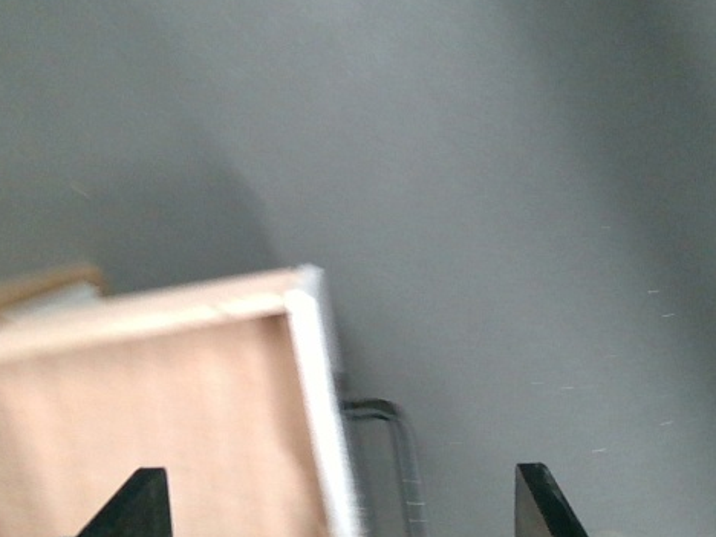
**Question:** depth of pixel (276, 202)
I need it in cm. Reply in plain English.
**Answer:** About 44.6 centimeters from the camera.

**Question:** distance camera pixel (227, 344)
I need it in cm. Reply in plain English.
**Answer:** It's roughly 34.1 centimeters from the lens.

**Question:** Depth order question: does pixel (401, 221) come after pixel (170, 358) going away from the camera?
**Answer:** Yep.

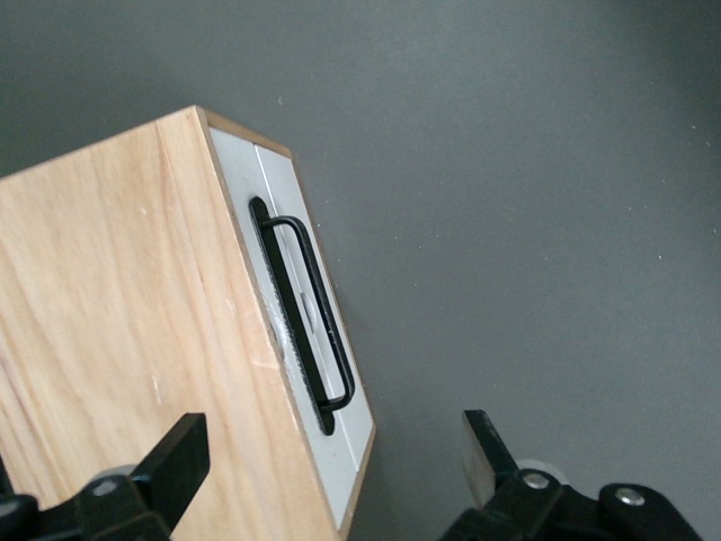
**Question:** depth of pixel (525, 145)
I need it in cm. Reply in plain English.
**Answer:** About 46.4 centimeters from the camera.

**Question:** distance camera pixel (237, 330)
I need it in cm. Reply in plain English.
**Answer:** It's roughly 31.1 centimeters from the lens.

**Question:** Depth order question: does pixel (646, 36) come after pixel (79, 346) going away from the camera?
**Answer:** Yep.

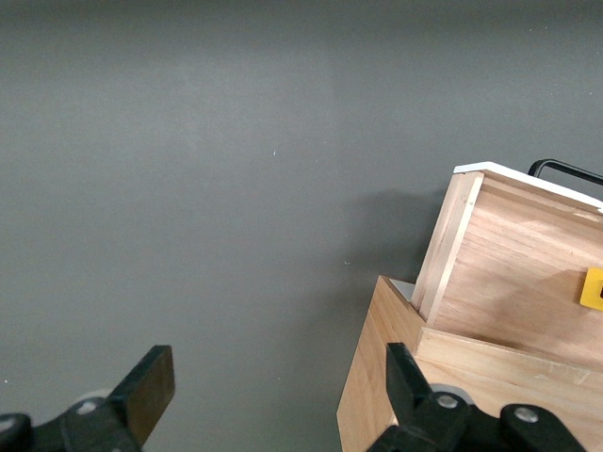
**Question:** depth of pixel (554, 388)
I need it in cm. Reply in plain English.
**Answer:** About 39.0 centimeters from the camera.

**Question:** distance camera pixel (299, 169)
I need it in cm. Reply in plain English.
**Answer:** It's roughly 55.4 centimeters from the lens.

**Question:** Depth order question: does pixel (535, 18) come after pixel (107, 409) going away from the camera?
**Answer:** Yep.

